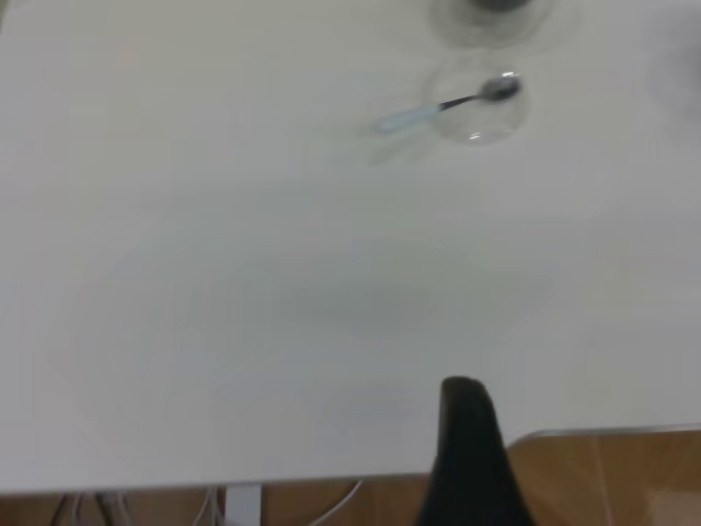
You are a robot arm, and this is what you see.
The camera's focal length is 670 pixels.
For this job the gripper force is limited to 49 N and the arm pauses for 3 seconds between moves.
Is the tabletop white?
Yes, it is white

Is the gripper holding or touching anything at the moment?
No, nothing that can be seen

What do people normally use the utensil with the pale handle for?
Eating or stirring food

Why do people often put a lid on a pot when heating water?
A lid keeps heat in, so the water boils faster.

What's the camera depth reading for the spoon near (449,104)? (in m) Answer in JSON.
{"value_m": 0.58}

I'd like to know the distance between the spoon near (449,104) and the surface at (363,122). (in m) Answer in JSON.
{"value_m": 0.08}

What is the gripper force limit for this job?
The gripper force is limited to 49 N.

